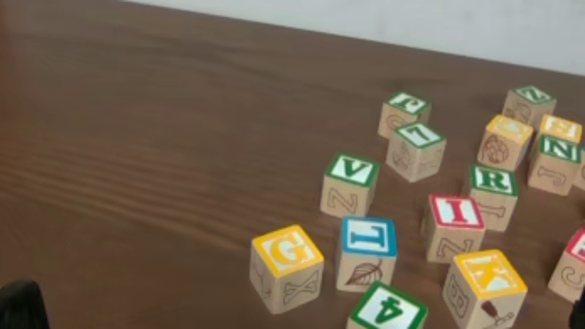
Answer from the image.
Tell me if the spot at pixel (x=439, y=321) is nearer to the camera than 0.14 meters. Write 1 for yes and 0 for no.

0

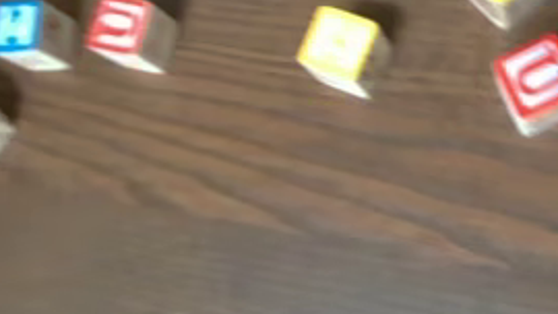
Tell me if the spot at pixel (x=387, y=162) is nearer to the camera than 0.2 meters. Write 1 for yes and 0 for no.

0

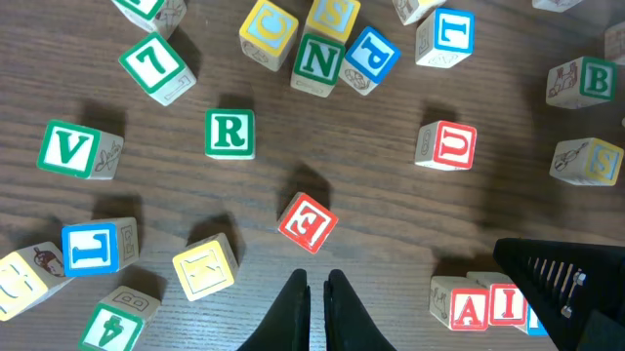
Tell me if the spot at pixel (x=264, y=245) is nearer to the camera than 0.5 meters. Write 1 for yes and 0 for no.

1

